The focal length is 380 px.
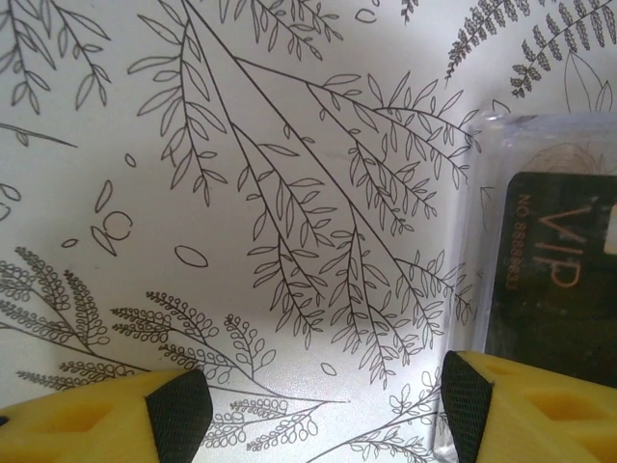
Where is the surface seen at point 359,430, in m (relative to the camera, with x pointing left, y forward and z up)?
(-0.014, 0.108, -0.057)

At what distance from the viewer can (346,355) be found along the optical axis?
0.334ft

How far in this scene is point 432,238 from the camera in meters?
0.103

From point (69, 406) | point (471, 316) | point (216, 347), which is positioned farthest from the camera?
point (471, 316)

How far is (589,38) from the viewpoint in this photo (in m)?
0.107

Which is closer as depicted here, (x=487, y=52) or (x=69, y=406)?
(x=69, y=406)

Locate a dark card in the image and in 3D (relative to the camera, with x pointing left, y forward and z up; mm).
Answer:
[553, 280], at (-56, 87, -11)

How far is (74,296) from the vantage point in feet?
0.260

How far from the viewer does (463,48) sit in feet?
0.314

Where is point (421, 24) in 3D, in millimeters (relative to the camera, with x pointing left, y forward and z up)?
(-27, 91, 51)

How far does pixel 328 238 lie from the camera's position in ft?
0.309

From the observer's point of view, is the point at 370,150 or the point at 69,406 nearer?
the point at 69,406

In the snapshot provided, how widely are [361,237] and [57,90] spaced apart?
7.3 centimetres

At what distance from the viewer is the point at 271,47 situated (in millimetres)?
82

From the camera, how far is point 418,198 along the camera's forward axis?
100mm

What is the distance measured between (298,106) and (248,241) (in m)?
0.033

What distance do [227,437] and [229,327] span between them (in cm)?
3.0

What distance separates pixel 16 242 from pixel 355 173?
74 millimetres
